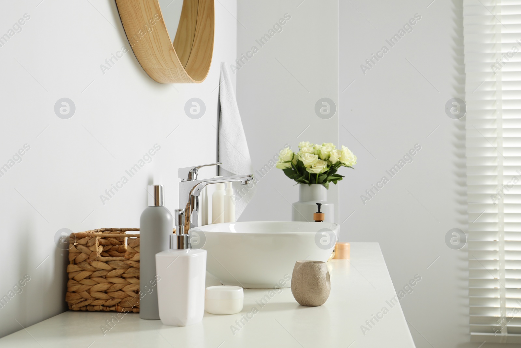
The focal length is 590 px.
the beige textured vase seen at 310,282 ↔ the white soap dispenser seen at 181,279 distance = 24.0 centimetres
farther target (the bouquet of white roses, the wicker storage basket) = the bouquet of white roses
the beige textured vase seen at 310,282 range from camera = 100.4 centimetres
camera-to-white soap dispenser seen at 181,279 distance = 88.1 centimetres
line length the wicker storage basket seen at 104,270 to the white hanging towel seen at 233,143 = 103.3 centimetres
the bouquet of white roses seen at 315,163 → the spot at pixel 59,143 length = 94.7 centimetres
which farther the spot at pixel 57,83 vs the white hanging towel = the white hanging towel
